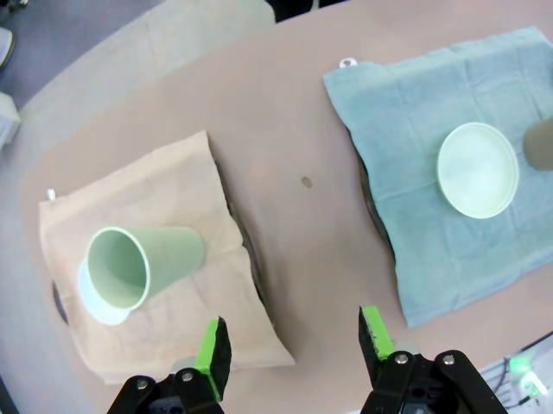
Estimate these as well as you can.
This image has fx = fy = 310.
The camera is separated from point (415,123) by 37.1 cm.
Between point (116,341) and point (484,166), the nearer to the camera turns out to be point (484,166).
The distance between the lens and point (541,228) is 32.9 cm.
